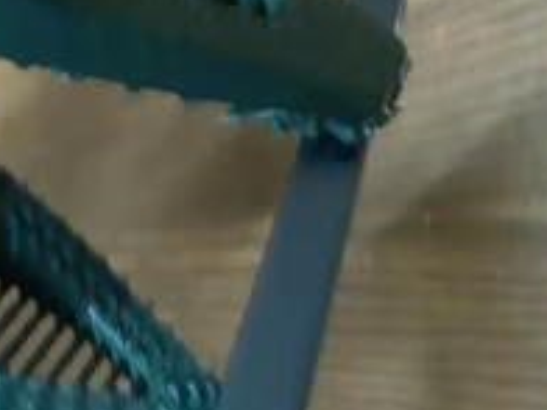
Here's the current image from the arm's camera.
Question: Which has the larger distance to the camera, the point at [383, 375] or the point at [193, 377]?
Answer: point at [383, 375]

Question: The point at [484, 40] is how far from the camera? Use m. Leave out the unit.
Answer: 0.270

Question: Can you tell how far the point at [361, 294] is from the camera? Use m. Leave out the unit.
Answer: 0.261

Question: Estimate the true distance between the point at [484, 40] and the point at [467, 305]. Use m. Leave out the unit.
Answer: 0.078

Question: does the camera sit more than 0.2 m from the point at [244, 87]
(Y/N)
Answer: N

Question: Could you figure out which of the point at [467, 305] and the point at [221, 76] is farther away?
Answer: point at [467, 305]

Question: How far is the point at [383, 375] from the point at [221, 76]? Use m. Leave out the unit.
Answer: 0.164

